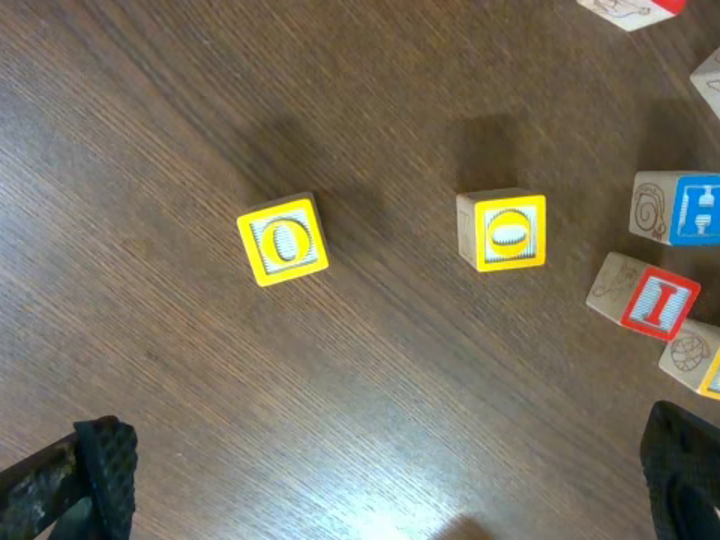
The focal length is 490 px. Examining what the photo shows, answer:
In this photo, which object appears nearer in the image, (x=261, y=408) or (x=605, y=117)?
(x=605, y=117)

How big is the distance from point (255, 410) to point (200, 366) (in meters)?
0.036

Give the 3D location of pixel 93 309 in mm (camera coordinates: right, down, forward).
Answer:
(-126, 19, 232)

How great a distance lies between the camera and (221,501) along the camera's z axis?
26.2 centimetres

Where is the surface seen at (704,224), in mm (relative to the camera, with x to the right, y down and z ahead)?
(150, -20, 207)

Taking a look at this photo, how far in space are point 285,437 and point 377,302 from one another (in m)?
0.087

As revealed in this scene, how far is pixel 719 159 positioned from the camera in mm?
233

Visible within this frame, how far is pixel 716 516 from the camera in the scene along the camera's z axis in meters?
0.070

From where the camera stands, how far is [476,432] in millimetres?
261

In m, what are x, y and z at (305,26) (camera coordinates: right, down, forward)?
(-0.023, -0.104, 0.209)

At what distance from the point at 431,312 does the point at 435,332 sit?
1.1 cm

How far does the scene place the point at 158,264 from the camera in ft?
0.751

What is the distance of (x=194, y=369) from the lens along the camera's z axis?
0.243 metres

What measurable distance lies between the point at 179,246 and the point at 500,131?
0.518ft

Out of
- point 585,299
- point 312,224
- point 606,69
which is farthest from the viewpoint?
point 585,299

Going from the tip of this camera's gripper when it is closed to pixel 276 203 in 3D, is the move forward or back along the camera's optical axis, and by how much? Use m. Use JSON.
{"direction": "forward", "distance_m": 0.109}

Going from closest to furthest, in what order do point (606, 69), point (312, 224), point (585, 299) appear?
1. point (312, 224)
2. point (606, 69)
3. point (585, 299)

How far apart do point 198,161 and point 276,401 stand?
0.123 meters

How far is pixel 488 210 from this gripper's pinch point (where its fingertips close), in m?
0.130

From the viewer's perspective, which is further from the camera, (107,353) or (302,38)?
(107,353)

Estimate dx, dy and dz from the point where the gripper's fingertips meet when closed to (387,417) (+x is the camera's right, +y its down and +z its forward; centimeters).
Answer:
(1.3, 4.4, 16.0)

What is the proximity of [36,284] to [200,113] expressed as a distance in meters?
0.111

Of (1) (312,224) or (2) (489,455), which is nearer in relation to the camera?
(1) (312,224)

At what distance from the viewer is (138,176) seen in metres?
0.219

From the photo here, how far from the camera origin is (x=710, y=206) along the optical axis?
0.672ft

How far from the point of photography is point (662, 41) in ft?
0.715

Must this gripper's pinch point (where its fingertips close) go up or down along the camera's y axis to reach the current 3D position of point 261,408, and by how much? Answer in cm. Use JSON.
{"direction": "down", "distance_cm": 3.7}
